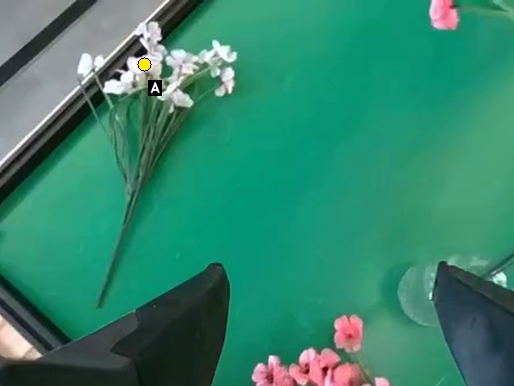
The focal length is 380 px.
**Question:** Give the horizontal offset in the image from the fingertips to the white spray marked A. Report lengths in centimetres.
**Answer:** 18.3 centimeters left, approximately.

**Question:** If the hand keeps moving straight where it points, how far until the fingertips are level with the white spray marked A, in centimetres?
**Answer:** About 34.8 centimeters along the axis.

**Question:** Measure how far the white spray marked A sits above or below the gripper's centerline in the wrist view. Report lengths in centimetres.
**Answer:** The white spray marked A is 6.8 centimeters up.

